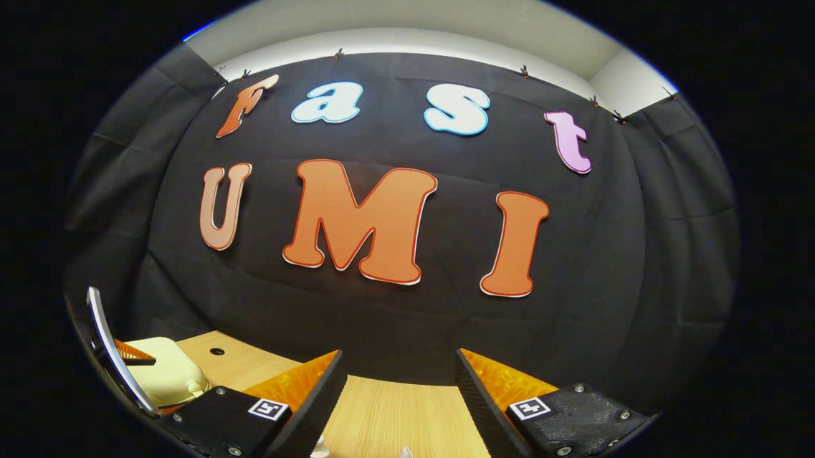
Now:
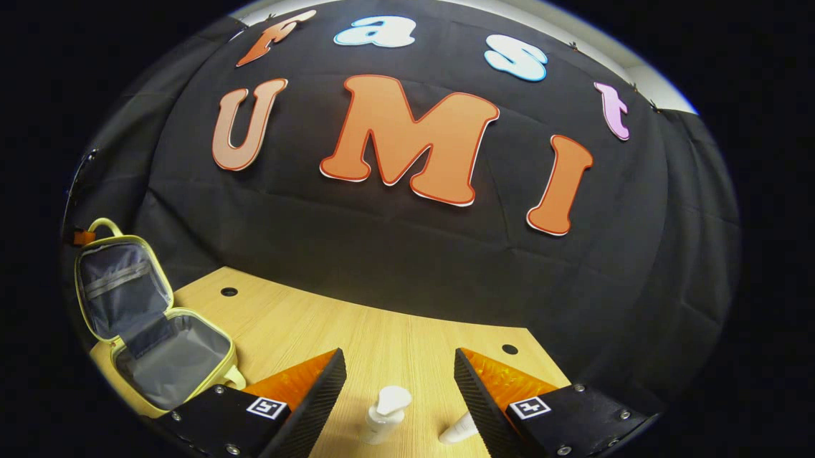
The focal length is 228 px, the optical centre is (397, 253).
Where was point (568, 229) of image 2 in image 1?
[530, 289]
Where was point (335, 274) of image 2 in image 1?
[306, 346]
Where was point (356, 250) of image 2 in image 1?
[321, 326]
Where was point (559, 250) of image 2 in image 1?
[524, 311]
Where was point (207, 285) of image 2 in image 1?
[198, 344]
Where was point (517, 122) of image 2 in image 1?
[458, 188]
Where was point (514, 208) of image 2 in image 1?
[465, 279]
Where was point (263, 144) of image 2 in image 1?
[237, 228]
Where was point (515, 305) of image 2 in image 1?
hidden
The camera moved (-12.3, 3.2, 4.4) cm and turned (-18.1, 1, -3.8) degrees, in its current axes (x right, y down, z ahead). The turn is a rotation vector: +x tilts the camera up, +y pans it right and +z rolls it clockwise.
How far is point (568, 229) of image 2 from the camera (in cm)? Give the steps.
Same point in image 1: (530, 289)
Lens distortion: too large to triangulate
Depth by eye ≈ 48.6 cm
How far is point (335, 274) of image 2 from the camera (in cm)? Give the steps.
Same point in image 1: (306, 346)
Lens distortion: too large to triangulate
Depth by eye ≈ 58.9 cm
